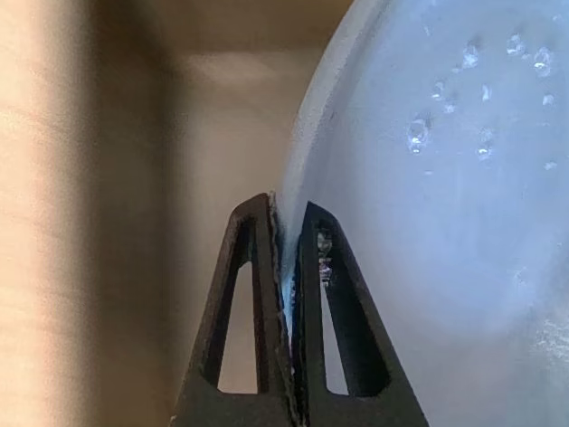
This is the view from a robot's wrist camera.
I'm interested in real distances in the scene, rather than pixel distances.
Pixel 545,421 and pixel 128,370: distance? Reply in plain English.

The vector from pixel 545,421 to pixel 128,370 has a length of 15.5 cm.

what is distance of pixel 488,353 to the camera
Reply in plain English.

The estimated depth of pixel 488,353 from the camera is 21.3 cm.

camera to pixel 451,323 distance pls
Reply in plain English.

Along the camera's viewing axis, pixel 451,323 is 20.5 cm out.

